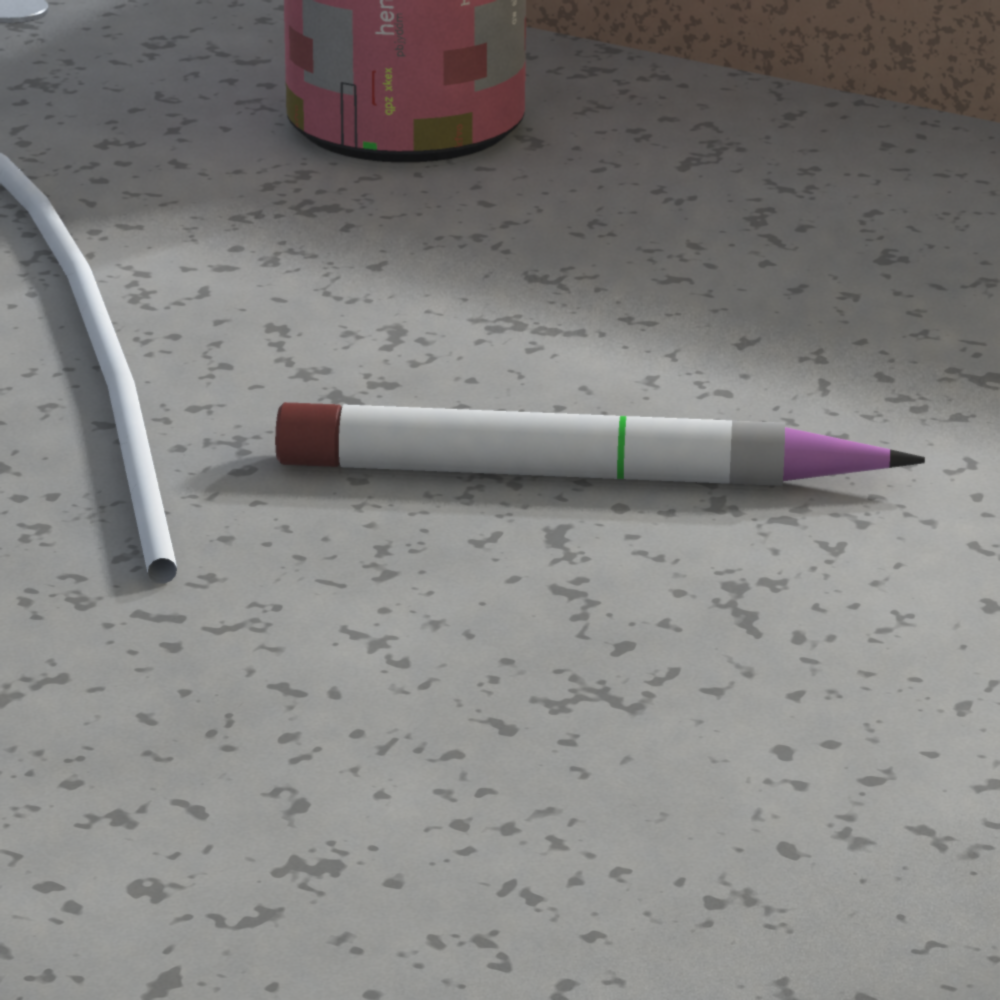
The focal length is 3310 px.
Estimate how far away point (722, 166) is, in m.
0.894
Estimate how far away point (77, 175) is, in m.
0.885
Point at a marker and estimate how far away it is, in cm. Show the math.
Position in the image: (567, 445)
Endpoints: (275, 433), (924, 460)
Span in pixels = sqrt((924 - 275)**2 + (460 - 433)**2) = 650 px
Real span ~ 14.1 cm
Distance from the camera = focal length * real span / span in pixels = 3310 * 14.1 / 650 = 71.8 cm
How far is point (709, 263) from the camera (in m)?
0.834
